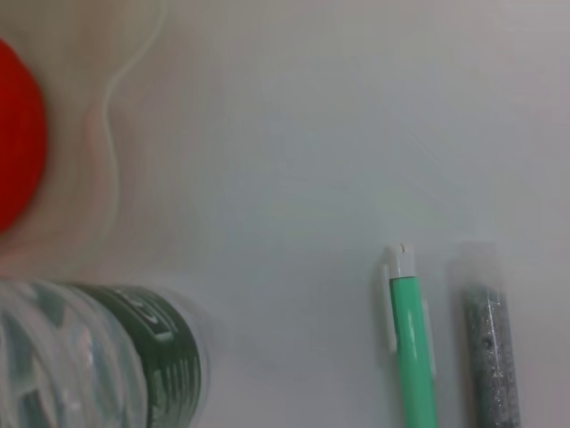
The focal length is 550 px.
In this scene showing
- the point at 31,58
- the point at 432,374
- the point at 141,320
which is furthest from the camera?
the point at 31,58

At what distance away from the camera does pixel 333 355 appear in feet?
0.67

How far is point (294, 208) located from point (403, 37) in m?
0.08

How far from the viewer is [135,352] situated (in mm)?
132

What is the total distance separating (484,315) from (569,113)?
0.273 feet

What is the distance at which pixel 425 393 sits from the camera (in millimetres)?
193

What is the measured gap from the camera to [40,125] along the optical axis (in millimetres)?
220

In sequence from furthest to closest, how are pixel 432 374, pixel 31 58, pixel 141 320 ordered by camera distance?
pixel 31 58
pixel 432 374
pixel 141 320

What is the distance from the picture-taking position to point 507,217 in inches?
8.08

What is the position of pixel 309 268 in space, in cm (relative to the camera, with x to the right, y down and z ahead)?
(0.9, 2.1, 20.8)

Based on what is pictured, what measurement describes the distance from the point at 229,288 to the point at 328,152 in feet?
0.21

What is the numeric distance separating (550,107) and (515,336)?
0.285 ft

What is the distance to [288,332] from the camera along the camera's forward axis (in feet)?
0.67

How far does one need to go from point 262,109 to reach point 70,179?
0.08m

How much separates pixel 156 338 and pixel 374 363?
89mm

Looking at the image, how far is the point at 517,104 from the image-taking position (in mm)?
211

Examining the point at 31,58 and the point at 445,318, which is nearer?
the point at 445,318

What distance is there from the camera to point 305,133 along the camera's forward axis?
21.6 cm

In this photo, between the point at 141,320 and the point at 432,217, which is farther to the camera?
the point at 432,217

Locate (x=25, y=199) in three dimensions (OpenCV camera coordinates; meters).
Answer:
(-0.102, -0.006, 0.216)

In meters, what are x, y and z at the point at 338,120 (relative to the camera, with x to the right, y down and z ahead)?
(0.021, -0.037, 0.216)

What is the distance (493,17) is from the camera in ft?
0.71
